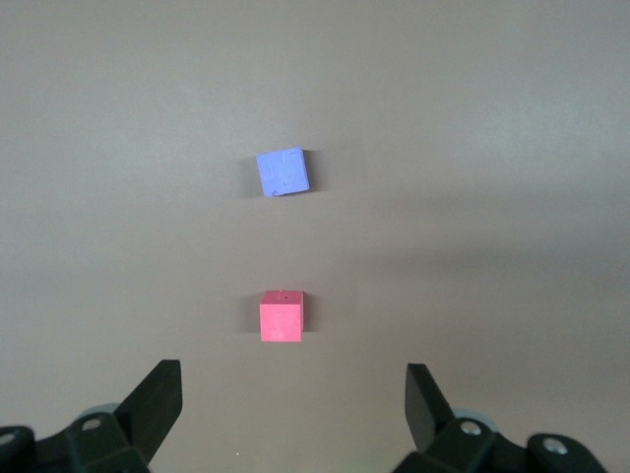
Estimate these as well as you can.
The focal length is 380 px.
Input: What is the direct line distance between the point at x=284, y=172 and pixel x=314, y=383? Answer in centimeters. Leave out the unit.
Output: 35.8
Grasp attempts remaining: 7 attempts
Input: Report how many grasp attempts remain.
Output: There are 7 grasp attempts remaining.
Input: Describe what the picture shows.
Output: A blue cube and a pink cube sit apart on a plain grey surface, with two black gripper fingers at the bottom edge of the view.
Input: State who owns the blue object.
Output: I can't tell who owns it from the photo.
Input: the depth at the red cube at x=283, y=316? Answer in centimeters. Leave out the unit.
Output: 56.2
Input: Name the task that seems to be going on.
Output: Possibly picking up or stacking cubes.
